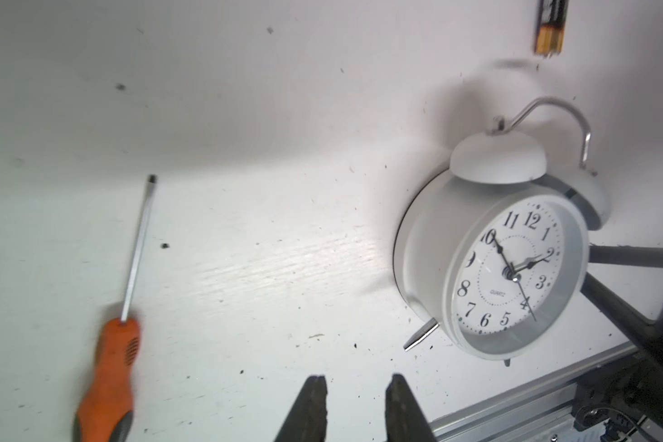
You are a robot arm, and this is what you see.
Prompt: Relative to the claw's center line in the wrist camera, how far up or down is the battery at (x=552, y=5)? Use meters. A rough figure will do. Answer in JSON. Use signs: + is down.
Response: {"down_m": -0.11}

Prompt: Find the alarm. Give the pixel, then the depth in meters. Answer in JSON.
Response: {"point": [493, 269], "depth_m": 0.20}

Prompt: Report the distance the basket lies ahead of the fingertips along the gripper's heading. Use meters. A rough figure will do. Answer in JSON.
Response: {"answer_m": null}

